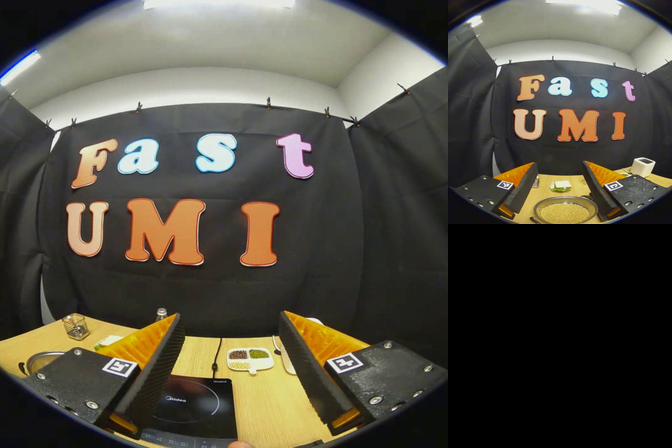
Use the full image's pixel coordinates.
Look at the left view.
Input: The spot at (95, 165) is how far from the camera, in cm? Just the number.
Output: 86.0
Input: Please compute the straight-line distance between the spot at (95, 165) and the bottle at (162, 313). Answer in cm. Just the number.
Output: 89.5
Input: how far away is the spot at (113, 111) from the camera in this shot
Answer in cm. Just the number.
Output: 105.9
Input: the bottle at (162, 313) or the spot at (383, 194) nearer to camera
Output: bottle at (162, 313)
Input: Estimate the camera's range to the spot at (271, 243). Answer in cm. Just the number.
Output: 81.6
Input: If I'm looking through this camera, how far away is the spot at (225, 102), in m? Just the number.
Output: 1.091
